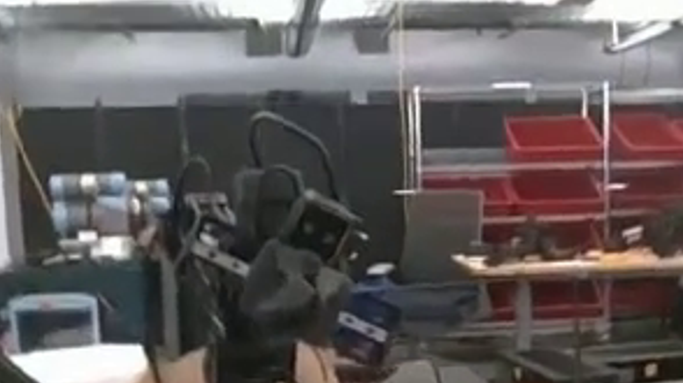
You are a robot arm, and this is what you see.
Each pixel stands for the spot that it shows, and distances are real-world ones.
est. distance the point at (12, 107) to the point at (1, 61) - 0.33 m
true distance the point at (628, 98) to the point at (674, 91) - 0.30 m
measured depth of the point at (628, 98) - 4.67 m
